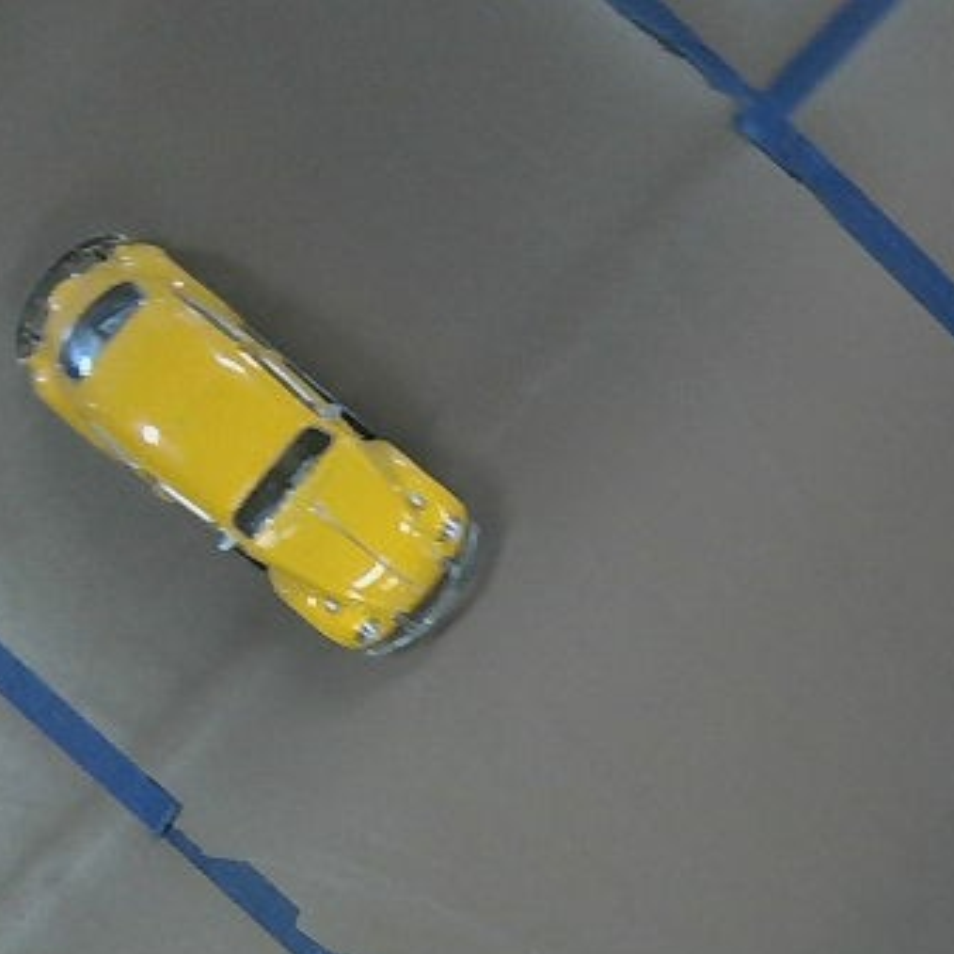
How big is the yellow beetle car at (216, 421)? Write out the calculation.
Actual size ≈ 13.1 cm
Endpoints: (45, 277), (447, 615)
Size in the image = √((447 - 45)² + (615 - 277)²) = 525 px
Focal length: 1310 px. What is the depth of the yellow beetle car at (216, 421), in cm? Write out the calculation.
Distance = focal length · actual size / size in the image = 1310 · 13.1 / 525 = 32.7 cm
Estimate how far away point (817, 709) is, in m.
0.35
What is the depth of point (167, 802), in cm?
34.9
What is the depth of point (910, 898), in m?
0.35
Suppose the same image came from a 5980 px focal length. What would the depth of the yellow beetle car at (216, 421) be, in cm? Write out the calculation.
Distance = focal length · actual size / size in the image = 5980 · 13.1 / 525 = 149.2 cm
